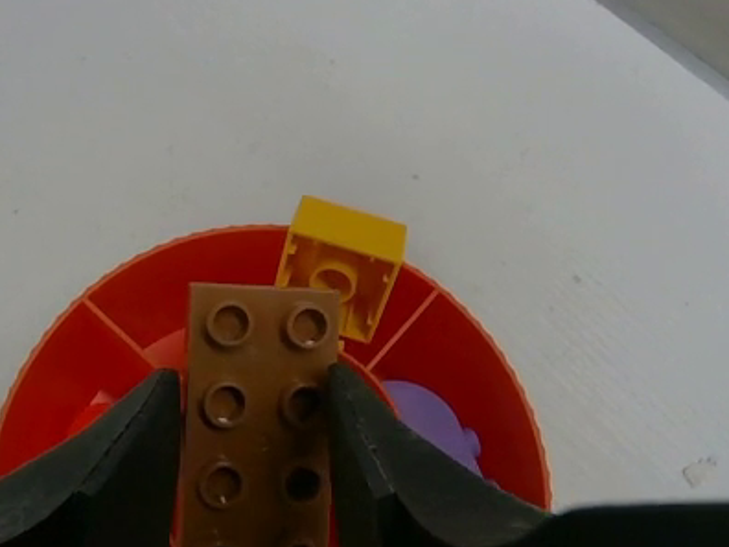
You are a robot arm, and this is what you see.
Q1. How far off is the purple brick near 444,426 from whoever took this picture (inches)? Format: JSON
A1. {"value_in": 8.1}

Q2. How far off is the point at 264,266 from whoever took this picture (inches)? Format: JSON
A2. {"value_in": 8.7}

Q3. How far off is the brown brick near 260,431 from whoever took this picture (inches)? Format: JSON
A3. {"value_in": 5.4}

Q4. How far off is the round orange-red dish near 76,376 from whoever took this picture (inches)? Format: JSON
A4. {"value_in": 8.1}

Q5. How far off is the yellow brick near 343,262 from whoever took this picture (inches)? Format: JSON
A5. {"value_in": 7.9}

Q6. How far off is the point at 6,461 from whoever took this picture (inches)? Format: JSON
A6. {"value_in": 7.2}

